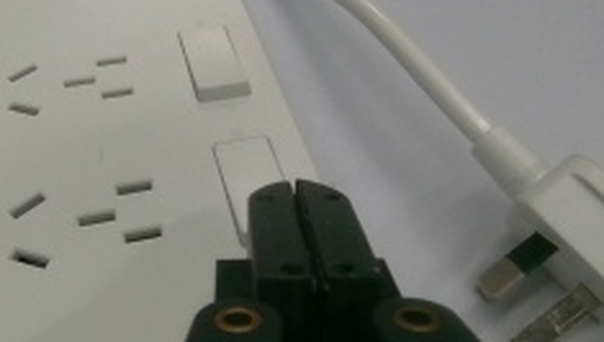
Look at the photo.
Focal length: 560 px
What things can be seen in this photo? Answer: A white power strip with sockets and switches, a white plug with a cable, and a black gripper on a pale surface.
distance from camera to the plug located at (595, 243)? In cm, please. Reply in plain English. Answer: The range from the camera to the plug located at (595, 243) is 11.8 centimetres.
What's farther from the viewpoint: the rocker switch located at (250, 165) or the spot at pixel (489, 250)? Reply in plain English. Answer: Of the rocker switch located at (250, 165) and the spot at pixel (489, 250), the one sitting further away is the spot at pixel (489, 250).
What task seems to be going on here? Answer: Possibly pressing a power strip switch.
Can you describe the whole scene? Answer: A white power strip with slotted sockets and two rocker switches fills the left side, while a white plug with its cable lies on a pale surface to the right. A black two-fingered gripper reaches in from the bottom with its fingers closed, near the lower switch.
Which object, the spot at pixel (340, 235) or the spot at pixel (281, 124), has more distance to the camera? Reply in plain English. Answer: Of the spot at pixel (340, 235) and the spot at pixel (281, 124), the camera is farther from the spot at pixel (281, 124).
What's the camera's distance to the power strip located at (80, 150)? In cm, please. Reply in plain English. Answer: The z-distance from the camera to the power strip located at (80, 150) is 12.5 centimetres.
